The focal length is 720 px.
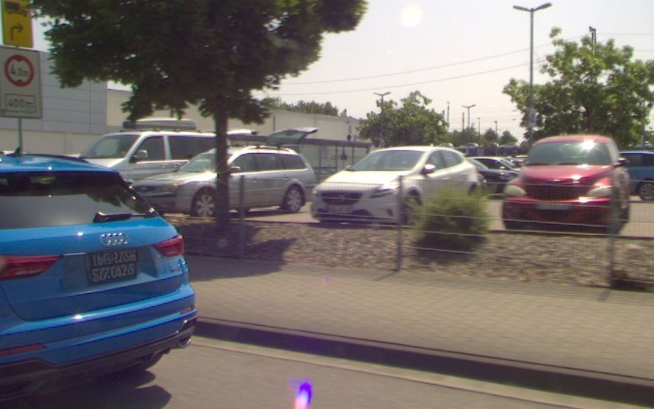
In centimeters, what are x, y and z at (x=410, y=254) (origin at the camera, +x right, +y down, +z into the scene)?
(111, 62, 946)

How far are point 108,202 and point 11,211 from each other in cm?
82

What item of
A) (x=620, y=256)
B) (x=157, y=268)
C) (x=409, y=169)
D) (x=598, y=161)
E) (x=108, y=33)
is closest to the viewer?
(x=157, y=268)

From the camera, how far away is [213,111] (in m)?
12.3

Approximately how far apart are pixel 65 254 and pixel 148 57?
740 cm

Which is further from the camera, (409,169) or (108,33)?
(409,169)

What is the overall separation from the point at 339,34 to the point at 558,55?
899 inches

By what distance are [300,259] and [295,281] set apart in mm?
1363

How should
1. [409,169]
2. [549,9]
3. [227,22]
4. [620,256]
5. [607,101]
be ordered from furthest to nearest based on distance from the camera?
[607,101] → [549,9] → [409,169] → [227,22] → [620,256]

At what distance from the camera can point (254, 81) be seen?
10.9 meters

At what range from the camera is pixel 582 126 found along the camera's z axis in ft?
99.1

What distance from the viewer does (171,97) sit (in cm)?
1120

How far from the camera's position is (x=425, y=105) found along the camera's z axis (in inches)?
2167

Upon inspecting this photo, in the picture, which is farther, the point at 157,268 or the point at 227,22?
the point at 227,22

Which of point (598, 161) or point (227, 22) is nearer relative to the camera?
point (227, 22)

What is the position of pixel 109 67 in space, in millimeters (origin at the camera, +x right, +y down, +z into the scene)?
(-3458, -2107, 11420)

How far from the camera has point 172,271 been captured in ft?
12.7

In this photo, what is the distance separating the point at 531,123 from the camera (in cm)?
2432

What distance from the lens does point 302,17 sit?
10854 millimetres

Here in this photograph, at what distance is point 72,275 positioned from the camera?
3461mm

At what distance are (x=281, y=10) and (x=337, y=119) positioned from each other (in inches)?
2624

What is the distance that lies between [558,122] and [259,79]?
22092 mm

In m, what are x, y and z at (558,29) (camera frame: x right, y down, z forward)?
(10.11, -7.32, 30.42)
